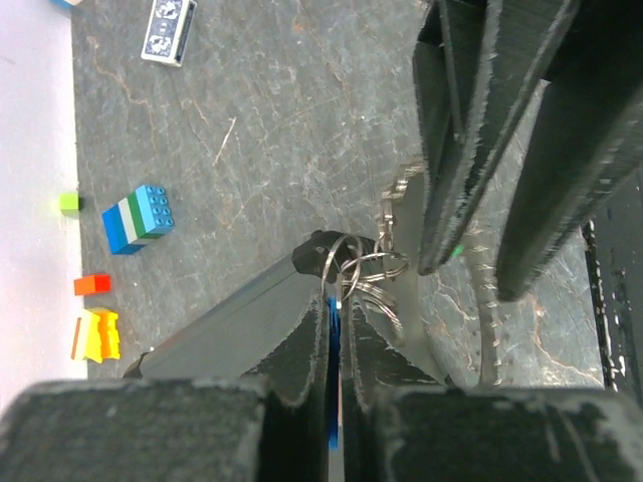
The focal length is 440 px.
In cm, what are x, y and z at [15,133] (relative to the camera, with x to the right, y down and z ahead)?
(-46.5, -16.5, 68.0)

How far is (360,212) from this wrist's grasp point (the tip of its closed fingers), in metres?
0.329

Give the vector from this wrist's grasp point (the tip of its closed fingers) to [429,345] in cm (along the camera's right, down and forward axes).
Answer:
(10.1, 8.4, 27.0)

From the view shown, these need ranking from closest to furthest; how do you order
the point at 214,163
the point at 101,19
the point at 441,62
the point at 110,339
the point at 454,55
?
the point at 454,55, the point at 441,62, the point at 214,163, the point at 110,339, the point at 101,19

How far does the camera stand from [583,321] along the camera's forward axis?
0.365 meters

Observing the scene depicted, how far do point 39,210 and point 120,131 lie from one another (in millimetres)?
180

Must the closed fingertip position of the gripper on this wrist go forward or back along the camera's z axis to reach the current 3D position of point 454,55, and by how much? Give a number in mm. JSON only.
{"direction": "back", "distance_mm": 33}

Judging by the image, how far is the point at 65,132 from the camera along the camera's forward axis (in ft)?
2.411

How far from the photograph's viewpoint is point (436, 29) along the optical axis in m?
0.137

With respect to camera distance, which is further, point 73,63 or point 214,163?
point 73,63

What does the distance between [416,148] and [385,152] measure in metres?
0.034

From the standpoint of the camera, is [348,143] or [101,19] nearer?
[348,143]

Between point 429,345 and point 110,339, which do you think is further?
point 110,339

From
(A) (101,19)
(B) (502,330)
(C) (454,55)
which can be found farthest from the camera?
(A) (101,19)

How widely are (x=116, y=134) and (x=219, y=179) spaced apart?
228mm

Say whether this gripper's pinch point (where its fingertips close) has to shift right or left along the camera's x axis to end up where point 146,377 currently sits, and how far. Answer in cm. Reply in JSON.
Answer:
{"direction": "left", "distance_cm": 19.7}

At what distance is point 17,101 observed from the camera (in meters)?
0.687

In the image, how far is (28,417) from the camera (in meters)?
0.033

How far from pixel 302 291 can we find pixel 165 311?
0.305 metres

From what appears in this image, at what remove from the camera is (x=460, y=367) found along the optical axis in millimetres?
413

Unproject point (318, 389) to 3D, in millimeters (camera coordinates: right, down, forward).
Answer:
(0, 24, 71)

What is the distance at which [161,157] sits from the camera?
2.059 ft

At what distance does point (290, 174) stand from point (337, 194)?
67 mm

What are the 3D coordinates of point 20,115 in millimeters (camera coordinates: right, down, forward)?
(-464, -193, 688)

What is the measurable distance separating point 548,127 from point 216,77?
0.530 metres

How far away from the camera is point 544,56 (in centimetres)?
9.0

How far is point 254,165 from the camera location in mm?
545
